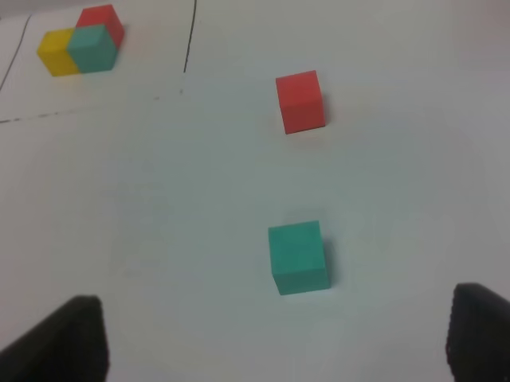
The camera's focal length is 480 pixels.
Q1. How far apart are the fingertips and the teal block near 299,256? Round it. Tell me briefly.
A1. Looks like 23 cm.

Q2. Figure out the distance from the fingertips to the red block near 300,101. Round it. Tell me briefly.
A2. 35 cm, roughly.

